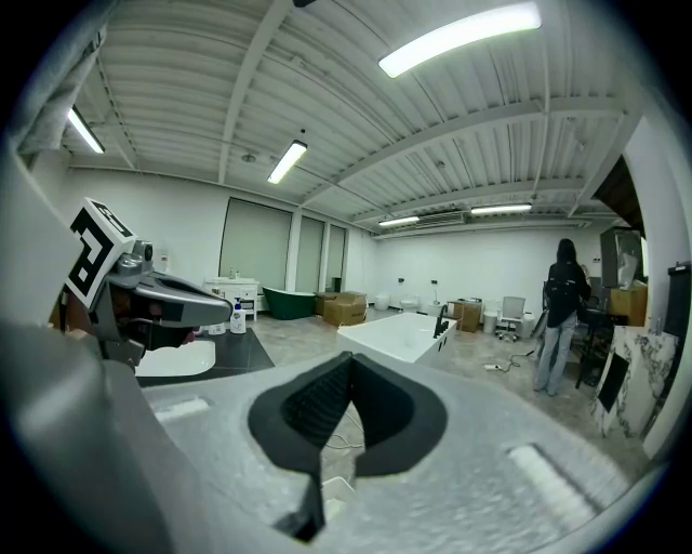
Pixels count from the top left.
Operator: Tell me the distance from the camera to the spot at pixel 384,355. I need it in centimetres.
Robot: I'd estimate 104cm.
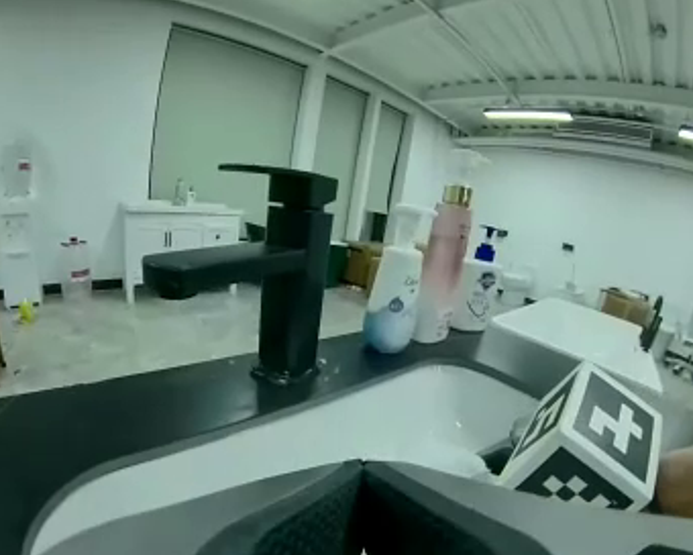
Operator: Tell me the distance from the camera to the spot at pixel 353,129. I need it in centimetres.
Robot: I'd estimate 417cm.
